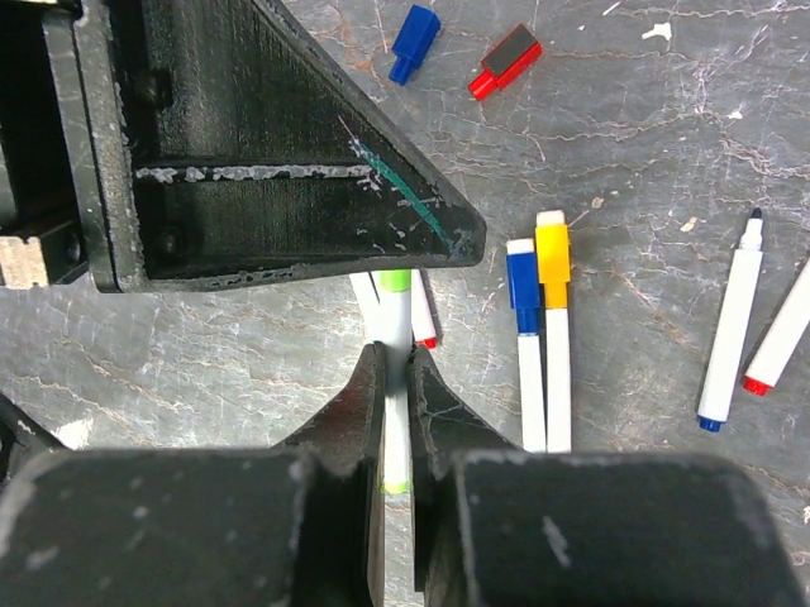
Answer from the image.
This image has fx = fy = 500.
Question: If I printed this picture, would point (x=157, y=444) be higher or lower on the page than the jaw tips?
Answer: Lower.

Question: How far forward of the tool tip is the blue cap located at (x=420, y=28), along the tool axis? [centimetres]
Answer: 15.7 cm.

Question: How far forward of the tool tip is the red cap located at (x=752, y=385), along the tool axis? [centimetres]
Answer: 1.1 cm.

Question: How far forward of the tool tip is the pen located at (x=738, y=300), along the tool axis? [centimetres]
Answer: 3.7 cm.

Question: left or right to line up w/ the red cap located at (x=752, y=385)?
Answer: Right.

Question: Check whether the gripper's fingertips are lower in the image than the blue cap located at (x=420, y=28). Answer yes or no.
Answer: Yes.

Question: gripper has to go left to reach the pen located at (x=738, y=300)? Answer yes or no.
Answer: No.

